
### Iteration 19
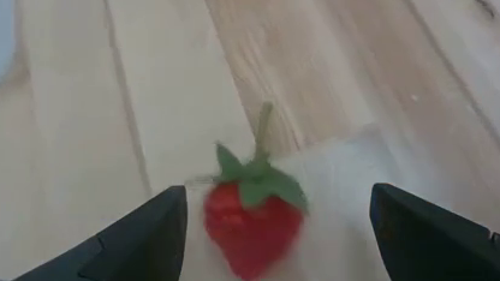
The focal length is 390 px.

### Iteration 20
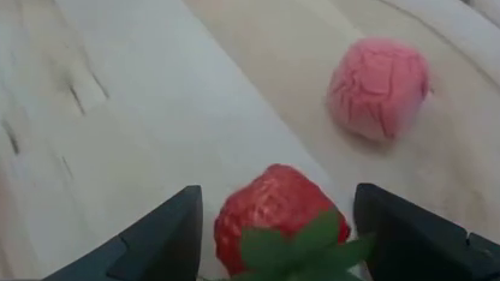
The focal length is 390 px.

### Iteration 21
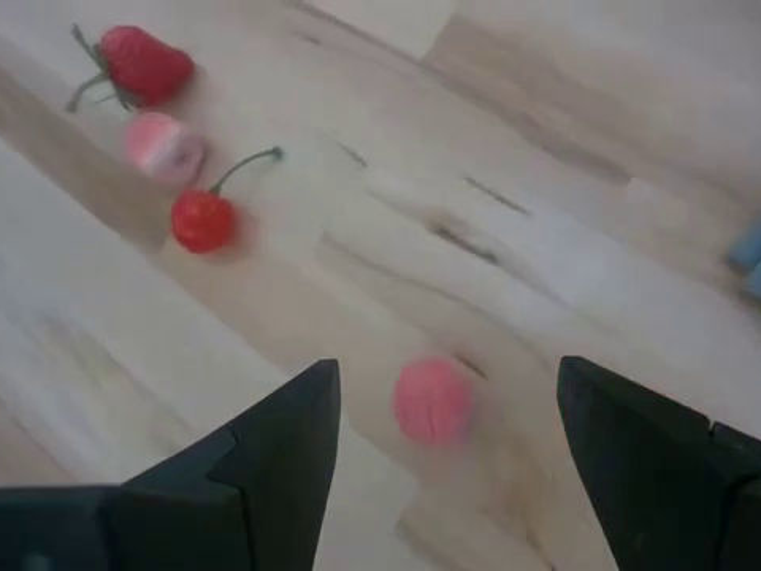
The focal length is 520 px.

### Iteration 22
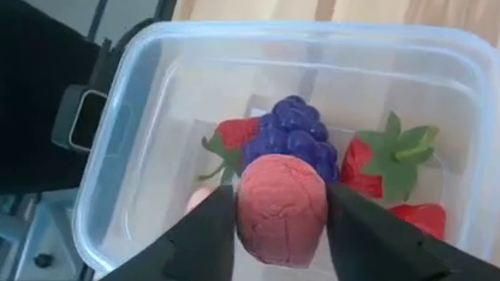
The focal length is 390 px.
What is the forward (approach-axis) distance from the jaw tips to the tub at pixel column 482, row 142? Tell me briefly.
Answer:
0.5 centimetres.
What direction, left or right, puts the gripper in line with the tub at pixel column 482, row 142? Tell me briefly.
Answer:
It's right for the tub at pixel column 482, row 142.
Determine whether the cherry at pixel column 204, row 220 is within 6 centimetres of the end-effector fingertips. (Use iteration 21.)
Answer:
no
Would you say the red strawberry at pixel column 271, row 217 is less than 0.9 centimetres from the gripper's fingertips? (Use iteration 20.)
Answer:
no
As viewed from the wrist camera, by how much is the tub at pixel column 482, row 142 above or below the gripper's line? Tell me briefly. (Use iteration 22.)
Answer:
Offset is 1.5 centimetres up.
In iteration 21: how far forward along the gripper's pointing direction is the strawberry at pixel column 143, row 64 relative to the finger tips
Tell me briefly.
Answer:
13.6 centimetres from the fingertips.
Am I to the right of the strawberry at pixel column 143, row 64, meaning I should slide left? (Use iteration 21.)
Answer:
yes
